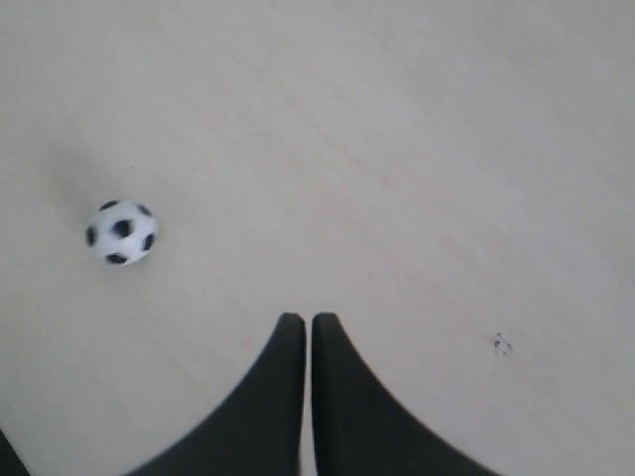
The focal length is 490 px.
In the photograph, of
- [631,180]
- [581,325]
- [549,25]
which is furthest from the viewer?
[549,25]

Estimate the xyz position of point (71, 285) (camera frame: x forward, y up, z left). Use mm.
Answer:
(284, -39, 141)

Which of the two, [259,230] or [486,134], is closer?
[259,230]

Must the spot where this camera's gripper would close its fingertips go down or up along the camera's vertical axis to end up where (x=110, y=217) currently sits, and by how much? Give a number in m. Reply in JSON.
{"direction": "up", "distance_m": 0.032}

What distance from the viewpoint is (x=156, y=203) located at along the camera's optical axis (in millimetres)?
304

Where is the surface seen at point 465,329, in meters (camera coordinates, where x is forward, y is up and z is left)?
(0.286, -0.065, -0.087)

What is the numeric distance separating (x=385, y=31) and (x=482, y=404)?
0.846 feet

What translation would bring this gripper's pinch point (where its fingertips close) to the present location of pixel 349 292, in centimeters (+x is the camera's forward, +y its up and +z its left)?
(17.0, -1.2, -2.0)

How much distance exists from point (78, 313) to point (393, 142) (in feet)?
0.718

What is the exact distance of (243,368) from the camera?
272mm

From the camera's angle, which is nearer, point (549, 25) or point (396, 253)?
point (396, 253)

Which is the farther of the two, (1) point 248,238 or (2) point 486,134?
(2) point 486,134

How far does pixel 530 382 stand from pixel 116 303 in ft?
0.782

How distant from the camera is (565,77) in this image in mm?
352

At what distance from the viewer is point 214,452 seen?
0.207 feet

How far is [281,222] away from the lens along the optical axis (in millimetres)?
304

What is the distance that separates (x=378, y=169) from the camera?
320mm

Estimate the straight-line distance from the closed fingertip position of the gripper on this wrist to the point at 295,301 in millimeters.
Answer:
168

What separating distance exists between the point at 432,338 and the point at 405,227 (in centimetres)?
6.9

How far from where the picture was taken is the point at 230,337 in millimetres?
278

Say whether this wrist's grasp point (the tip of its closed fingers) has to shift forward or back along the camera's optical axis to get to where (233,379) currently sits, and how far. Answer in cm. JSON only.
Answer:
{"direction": "forward", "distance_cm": 15.0}

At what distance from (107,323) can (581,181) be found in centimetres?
30.7

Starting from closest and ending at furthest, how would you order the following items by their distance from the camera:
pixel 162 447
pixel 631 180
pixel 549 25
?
1. pixel 162 447
2. pixel 631 180
3. pixel 549 25

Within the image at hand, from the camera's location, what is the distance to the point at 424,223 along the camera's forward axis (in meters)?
0.308

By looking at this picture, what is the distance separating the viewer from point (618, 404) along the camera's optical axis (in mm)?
275

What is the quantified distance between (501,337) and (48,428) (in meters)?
0.252

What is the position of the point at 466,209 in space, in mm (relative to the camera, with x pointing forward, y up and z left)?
(312, 5, -96)
